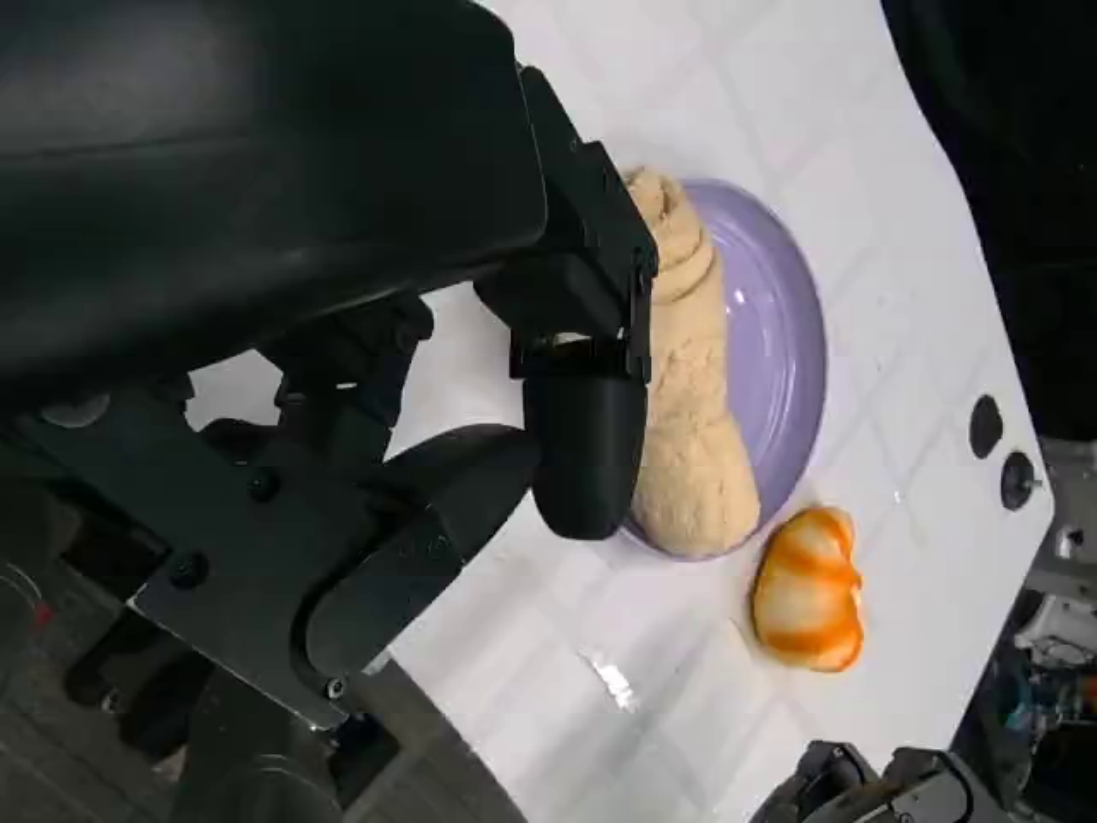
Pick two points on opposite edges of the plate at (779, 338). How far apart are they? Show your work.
Real size ≈ 16.9 cm
Opposite edges: (741, 189), (799, 478)
Apparent size = √((799 − 741)² + (478 − 189)²) = 295 px
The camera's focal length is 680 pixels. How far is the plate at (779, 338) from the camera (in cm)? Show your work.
Depth = focal length × real size / apparent size = 680 × 16.9 / 295 = 39.0 cm
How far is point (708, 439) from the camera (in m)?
0.298
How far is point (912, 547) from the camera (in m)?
0.519
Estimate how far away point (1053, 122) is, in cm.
67.5
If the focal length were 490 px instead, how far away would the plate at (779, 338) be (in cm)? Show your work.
Depth = focal length × real size / apparent size = 490 × 16.9 / 295 = 28.1 cm
